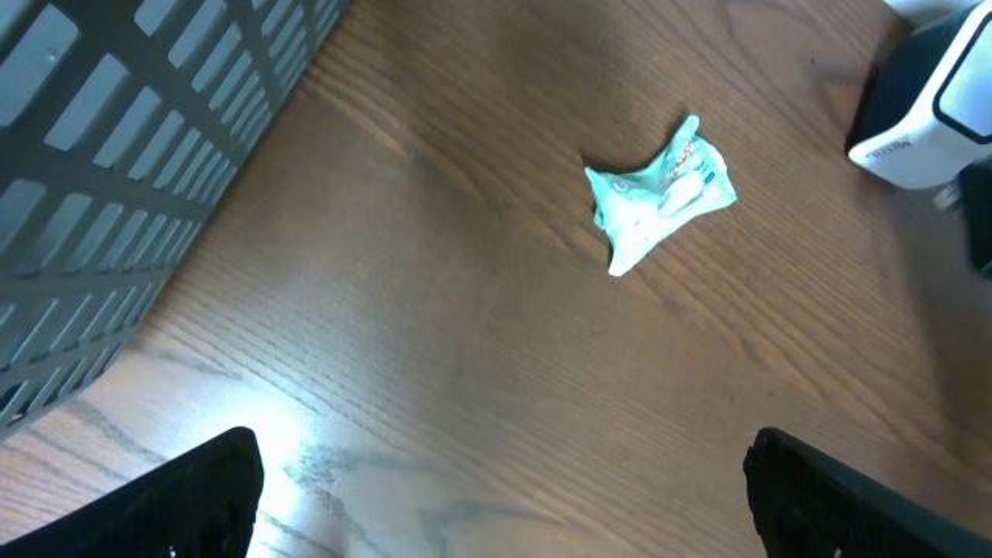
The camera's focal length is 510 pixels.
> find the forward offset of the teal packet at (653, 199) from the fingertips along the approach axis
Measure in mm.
280mm
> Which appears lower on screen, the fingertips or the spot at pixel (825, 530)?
the spot at pixel (825, 530)
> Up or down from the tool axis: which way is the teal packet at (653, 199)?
down
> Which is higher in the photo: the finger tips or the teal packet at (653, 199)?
the teal packet at (653, 199)
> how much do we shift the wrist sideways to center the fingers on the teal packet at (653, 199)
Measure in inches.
4.3in right
